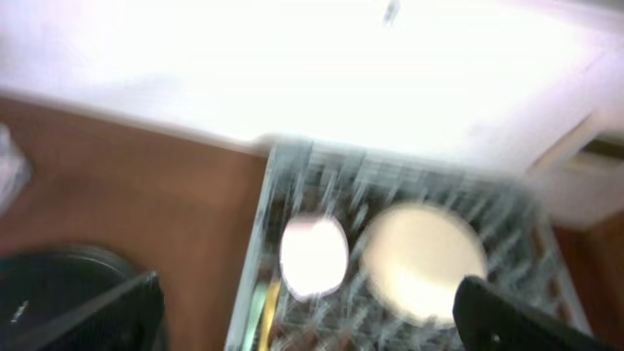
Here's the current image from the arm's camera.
Q1. From the camera's point of view, is point column 556, row 117 or point column 199, row 146 farther away?
A1. point column 199, row 146

Q2. How much distance separates the camera from point column 429, row 176?
A2. 59.8 cm

Q3. What's the range from the camera to point column 200, row 148?
A3. 64.9 cm

Q4. Estimate how far from the lens point column 436, row 233 is.
A4. 49.2 cm

Q5. Point column 429, row 176 and point column 200, row 148: distance?
A5. 45.8 cm

Q6. Compute the depth of point column 291, row 318 in camera coordinates.
A6. 46.9 cm

